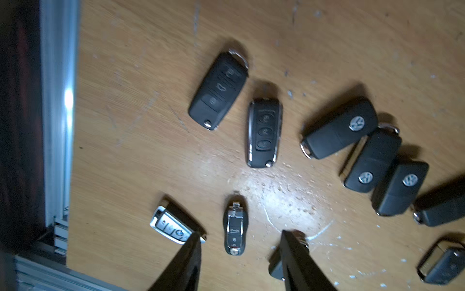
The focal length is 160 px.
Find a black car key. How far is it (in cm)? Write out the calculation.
Location: (225, 78)
Endpoints: (203, 79), (235, 98)
Apparent size = sqrt((235 - 203)^2 + (98 - 79)^2) = 37 px
True size: about 3.2 cm
Depth = focal length * true size / apparent size = 160 * 3.2 / 37 = 13.8 cm
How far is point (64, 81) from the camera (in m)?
0.179
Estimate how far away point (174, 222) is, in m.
0.208
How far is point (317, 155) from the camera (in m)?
0.163
